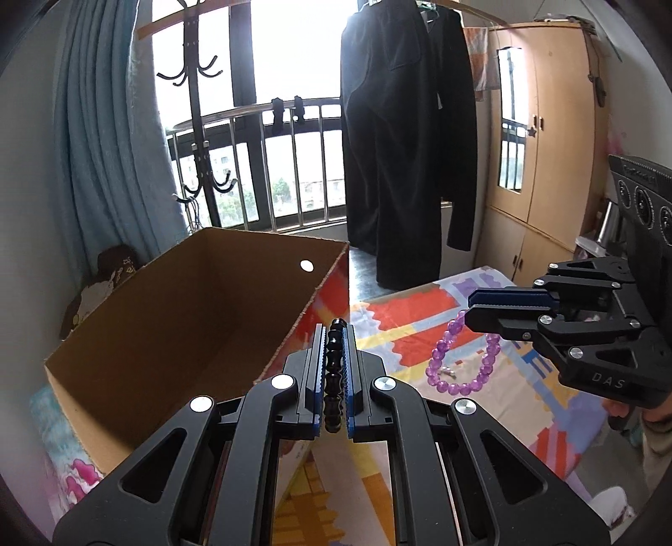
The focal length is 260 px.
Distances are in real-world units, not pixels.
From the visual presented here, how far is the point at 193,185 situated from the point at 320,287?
1.042m

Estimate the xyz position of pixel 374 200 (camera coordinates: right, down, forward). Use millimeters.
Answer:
(167, -285, 969)

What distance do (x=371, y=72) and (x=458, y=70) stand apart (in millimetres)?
290

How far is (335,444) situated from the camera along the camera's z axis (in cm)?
28.6

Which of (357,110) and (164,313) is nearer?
(164,313)

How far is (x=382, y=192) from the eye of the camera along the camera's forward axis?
85.1 centimetres

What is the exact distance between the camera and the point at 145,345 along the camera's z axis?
26.9cm

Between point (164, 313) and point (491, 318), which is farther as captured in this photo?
point (164, 313)

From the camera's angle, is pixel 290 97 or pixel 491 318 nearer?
pixel 491 318

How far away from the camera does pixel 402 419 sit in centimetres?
6.2

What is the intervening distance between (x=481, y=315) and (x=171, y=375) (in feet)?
1.303

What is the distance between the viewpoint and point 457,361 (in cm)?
37.6

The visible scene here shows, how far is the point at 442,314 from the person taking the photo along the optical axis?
18.51 inches

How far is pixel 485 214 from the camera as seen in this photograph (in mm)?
1433

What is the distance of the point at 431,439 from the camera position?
0.053 meters

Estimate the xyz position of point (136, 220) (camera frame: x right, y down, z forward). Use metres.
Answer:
(-0.727, -0.201, 0.752)

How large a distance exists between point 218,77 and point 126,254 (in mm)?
821

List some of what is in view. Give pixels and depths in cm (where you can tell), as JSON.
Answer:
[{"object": "coat stand", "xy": [198, 126], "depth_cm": 56.5}, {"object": "wardrobe", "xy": [546, 147]}, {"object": "bed", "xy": [420, 336], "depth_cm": 43.2}, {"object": "box", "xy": [202, 319], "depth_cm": 37.5}]
